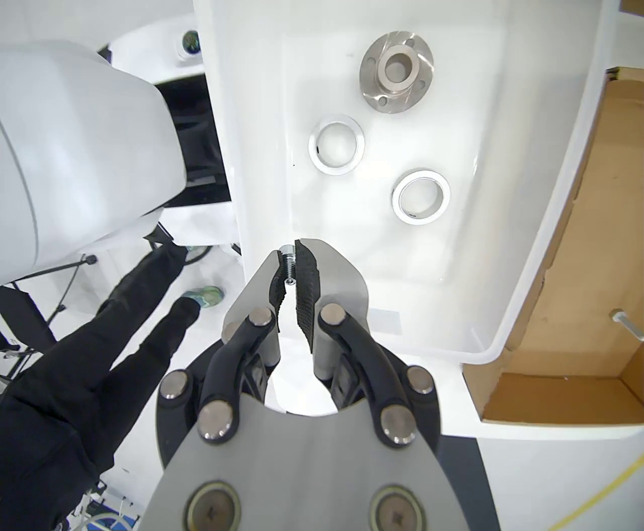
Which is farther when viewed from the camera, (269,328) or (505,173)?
(505,173)

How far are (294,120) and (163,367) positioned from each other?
1.011 meters

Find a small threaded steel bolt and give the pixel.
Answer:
(287, 249)

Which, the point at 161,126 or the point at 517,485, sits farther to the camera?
the point at 517,485

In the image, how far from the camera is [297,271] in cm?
12.4

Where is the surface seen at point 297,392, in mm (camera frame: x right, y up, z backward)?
(-22, -224, -396)

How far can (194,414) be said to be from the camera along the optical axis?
6.6cm

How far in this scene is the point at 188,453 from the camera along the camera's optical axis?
52 mm

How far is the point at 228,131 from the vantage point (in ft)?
0.502

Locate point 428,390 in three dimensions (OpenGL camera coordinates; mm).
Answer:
(34, -38, -67)

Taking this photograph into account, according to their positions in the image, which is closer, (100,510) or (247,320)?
(247,320)

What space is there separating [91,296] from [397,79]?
2200mm

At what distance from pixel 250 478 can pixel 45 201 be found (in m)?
0.269

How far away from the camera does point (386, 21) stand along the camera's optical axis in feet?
0.562

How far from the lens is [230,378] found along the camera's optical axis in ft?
0.218

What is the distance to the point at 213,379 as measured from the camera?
2.59 inches

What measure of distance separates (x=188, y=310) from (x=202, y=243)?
53.5 cm

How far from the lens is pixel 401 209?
0.223 meters

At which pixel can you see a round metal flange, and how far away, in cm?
[417, 85], 17.6 cm
